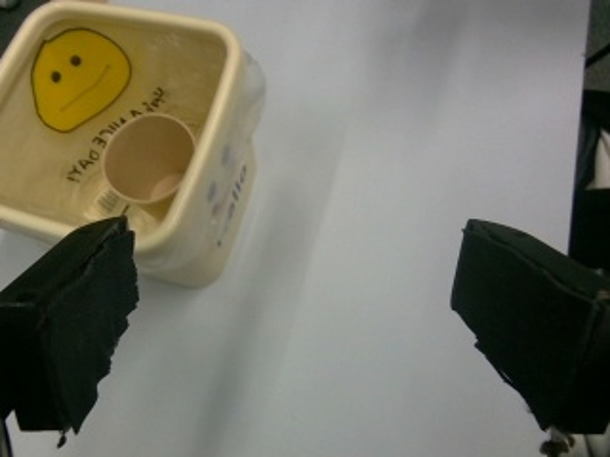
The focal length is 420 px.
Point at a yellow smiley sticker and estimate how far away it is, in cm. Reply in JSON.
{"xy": [81, 79], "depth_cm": 32.4}
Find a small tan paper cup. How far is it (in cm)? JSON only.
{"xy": [147, 160], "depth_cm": 35.0}
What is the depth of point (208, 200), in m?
0.264
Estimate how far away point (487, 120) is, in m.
0.375
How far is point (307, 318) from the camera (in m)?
0.339
